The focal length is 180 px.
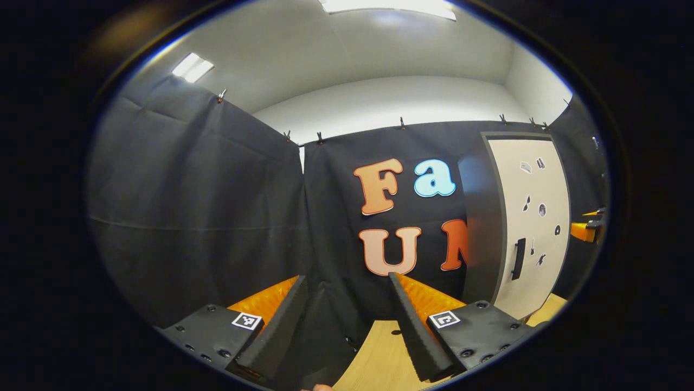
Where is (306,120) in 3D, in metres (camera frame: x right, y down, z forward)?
(-0.417, -0.903, 1.603)

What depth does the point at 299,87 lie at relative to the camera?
162.4 cm

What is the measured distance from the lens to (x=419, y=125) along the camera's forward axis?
879 millimetres

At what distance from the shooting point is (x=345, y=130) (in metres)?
1.056

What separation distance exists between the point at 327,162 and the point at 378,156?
0.315 metres

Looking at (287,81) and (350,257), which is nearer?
(350,257)

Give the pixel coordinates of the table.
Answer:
(379, 364)

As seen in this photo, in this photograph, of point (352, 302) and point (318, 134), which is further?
point (318, 134)

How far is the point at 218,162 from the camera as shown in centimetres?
45.4

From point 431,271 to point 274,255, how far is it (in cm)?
74.9

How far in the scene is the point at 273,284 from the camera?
588mm

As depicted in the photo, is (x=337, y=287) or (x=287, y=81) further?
(x=287, y=81)

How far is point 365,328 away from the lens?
2.710 feet

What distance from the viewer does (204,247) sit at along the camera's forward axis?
361 millimetres

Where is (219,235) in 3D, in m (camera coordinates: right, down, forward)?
(-0.399, 0.137, 0.427)

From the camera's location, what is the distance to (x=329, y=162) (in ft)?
3.372

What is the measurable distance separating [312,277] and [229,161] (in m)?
0.753

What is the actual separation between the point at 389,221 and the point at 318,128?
4.015ft
